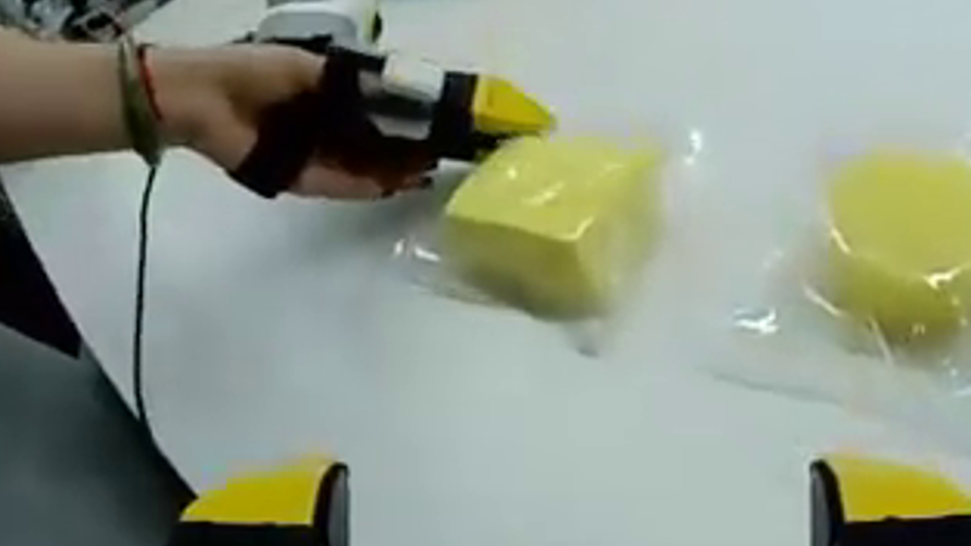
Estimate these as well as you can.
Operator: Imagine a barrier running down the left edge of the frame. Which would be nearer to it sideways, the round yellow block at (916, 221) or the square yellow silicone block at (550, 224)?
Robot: The square yellow silicone block
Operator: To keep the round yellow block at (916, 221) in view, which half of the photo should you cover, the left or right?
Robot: Left
